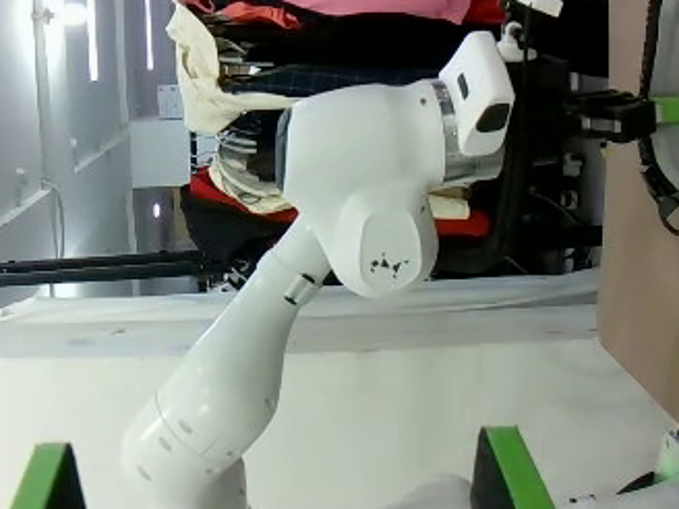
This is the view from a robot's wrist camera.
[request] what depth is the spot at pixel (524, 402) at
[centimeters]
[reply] Around 198.3 cm.
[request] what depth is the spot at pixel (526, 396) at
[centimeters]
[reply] Around 198.0 cm.
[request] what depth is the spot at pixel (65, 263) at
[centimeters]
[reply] Around 209.4 cm.
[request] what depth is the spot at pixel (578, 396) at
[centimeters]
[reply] Around 199.8 cm.
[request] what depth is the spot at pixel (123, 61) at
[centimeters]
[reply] Around 559.9 cm.
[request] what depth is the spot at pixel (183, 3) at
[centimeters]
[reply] Around 185.1 cm.
